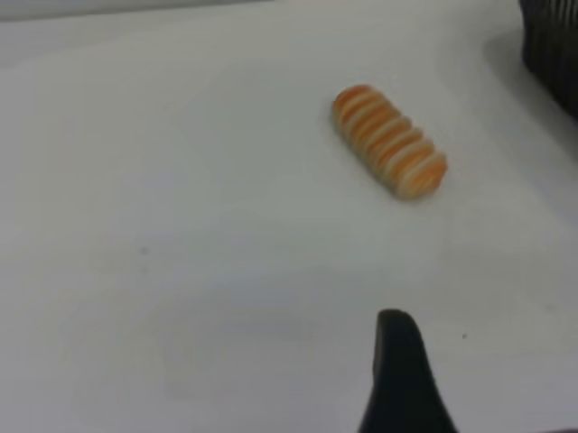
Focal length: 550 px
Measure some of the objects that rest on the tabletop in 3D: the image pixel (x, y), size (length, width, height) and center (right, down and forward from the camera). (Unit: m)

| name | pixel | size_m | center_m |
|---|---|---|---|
| orange striped bread | [399, 155] | [0.139, 0.053, 0.040] | [0.095, -0.071, 0.551] |

